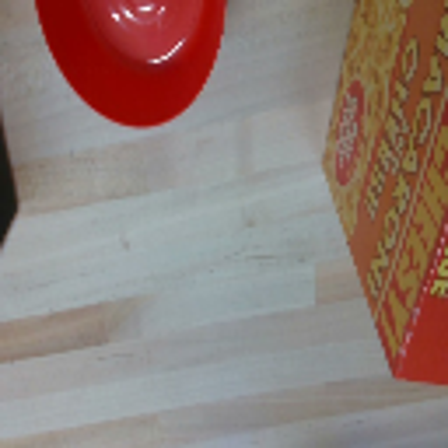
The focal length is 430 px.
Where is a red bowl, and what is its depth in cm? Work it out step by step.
Location: (131, 78)
Edge pixels: (61, 63), (211, 63)
Size in the image = 211 - 61 = 150 px
Actual size: about 9.1 cm
Distance from the camera = focal length * actual size / size in the image = 430 * 9.1 / 150 = 26.1 cm
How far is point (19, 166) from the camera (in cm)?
33.0
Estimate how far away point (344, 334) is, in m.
0.41
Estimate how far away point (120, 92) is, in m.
0.28
